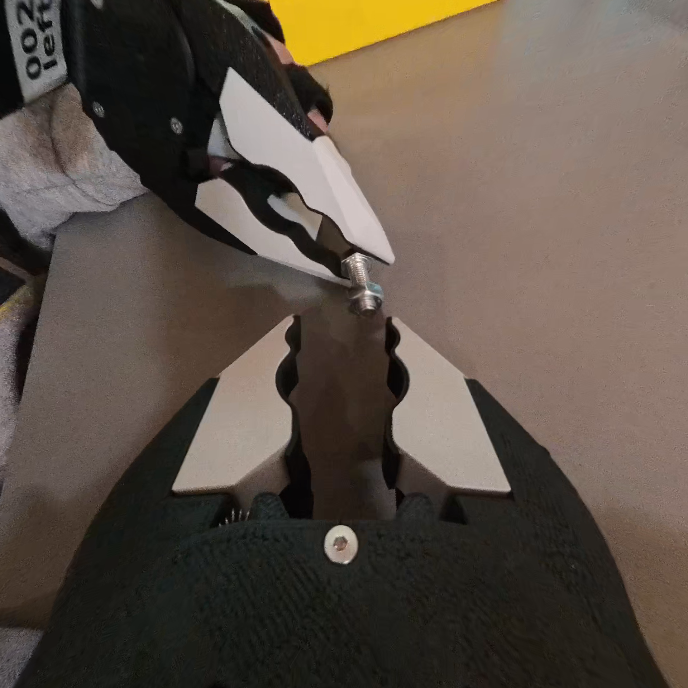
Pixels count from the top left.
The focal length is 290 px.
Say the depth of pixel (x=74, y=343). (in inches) About 7.3 in.
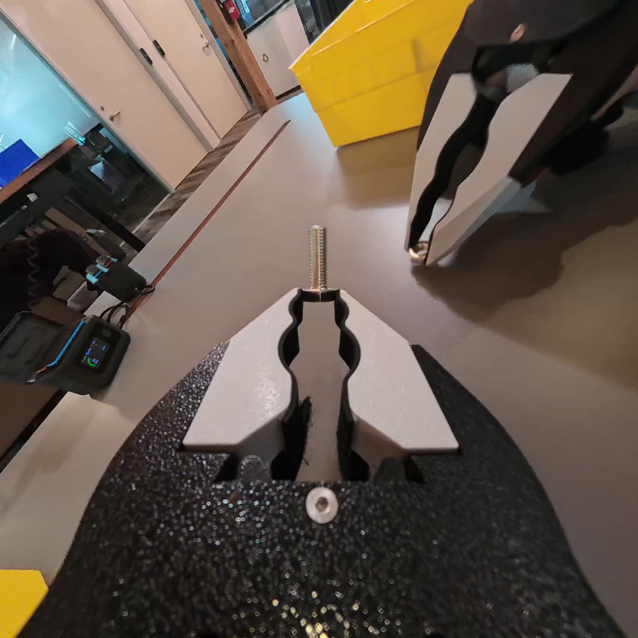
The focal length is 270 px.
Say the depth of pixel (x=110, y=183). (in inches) About 126.4 in.
